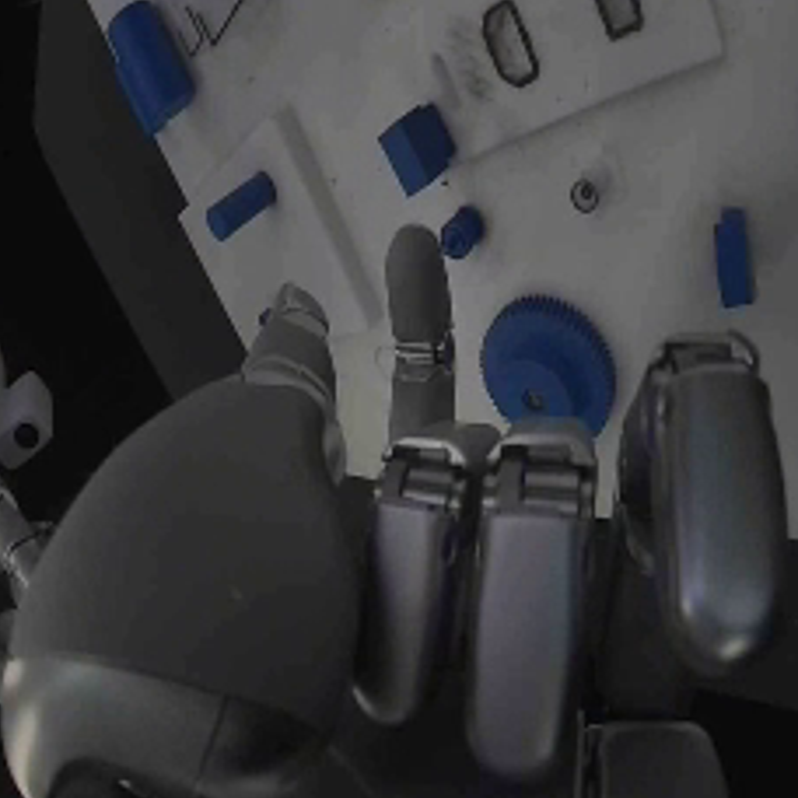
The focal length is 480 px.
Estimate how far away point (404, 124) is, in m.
0.16
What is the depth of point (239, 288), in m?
0.33
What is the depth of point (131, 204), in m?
0.44
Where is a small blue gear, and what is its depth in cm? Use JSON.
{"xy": [551, 358], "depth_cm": 18.4}
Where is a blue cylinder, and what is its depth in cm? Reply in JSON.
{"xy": [152, 75], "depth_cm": 25.4}
